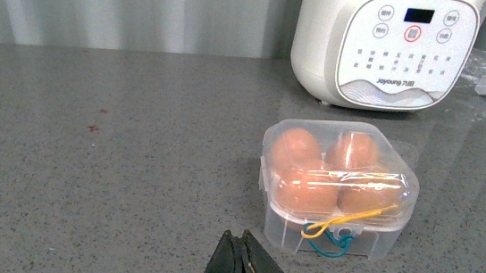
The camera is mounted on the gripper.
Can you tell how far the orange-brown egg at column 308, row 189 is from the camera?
0.231 m
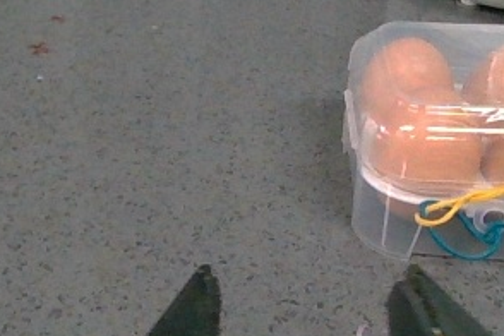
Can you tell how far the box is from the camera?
0.251 m
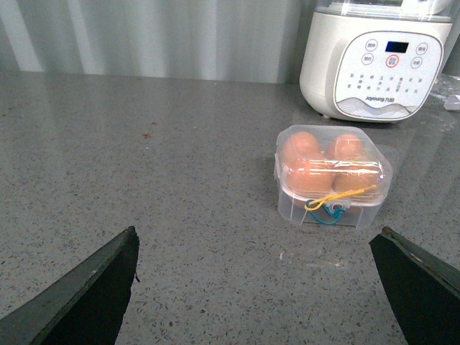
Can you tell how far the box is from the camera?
0.249 m
